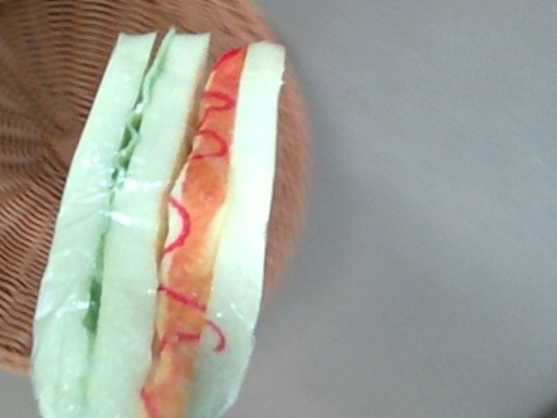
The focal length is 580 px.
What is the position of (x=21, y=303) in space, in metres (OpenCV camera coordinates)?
(-0.179, 0.066, 0.393)

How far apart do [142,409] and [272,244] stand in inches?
9.69

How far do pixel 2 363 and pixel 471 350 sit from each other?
1.056ft

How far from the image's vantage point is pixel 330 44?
37.3 cm

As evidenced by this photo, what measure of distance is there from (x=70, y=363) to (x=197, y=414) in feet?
0.09

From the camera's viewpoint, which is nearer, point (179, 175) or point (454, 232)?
point (179, 175)

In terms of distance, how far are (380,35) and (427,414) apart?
0.893ft

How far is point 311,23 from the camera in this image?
14.55 inches

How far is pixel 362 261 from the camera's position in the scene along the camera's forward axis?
1.355 ft

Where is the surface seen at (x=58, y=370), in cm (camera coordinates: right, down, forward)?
(-4.5, 3.3, 11.6)

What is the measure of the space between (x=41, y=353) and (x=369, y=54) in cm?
30.8

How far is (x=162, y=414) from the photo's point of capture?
113 millimetres

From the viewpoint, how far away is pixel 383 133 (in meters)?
0.39

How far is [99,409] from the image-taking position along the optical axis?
112 mm

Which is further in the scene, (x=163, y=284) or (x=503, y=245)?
(x=503, y=245)

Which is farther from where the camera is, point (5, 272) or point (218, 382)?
point (5, 272)

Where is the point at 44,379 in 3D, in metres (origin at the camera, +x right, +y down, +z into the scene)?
(-0.048, 0.035, 0.116)

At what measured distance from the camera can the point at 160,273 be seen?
122 millimetres

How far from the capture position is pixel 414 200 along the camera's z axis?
40.2 cm

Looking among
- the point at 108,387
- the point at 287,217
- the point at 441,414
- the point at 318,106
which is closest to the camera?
the point at 108,387

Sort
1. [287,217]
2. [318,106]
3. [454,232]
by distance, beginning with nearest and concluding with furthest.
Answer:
[287,217] → [318,106] → [454,232]

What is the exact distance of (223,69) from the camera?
149mm

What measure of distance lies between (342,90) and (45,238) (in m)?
0.23
